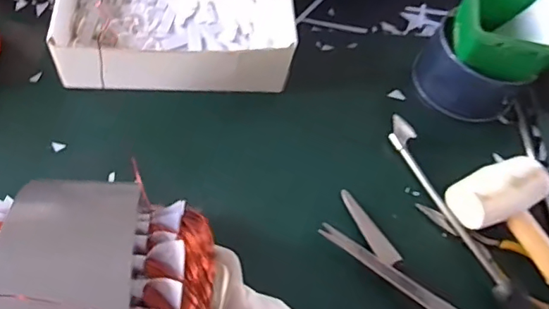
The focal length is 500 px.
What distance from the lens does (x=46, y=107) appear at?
0.493m

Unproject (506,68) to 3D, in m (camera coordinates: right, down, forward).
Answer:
(0.202, -0.080, 0.495)

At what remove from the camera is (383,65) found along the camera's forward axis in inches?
23.20

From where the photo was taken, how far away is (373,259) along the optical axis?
1.541 ft

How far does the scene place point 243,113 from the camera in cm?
51.2

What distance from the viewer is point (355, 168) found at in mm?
513

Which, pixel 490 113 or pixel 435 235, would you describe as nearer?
pixel 435 235

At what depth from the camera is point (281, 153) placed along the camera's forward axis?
20.05 inches

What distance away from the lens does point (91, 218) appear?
11.40 inches

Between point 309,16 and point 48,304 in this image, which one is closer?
point 48,304

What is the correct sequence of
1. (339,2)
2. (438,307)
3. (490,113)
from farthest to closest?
(339,2) > (490,113) > (438,307)

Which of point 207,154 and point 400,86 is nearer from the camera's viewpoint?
point 207,154

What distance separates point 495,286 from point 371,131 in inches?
6.44

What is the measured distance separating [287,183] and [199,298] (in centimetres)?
23.7

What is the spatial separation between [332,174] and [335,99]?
0.279 feet

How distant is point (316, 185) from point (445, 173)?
0.124 metres

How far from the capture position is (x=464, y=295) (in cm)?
48.2

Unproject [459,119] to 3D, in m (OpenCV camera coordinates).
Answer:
(0.183, -0.040, 0.565)

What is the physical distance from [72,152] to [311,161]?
0.778 ft

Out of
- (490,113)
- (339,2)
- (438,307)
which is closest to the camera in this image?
(438,307)

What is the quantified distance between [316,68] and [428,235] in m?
0.198

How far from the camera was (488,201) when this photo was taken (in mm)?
476

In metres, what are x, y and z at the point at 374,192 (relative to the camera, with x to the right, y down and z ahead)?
(0.089, 0.033, 0.508)
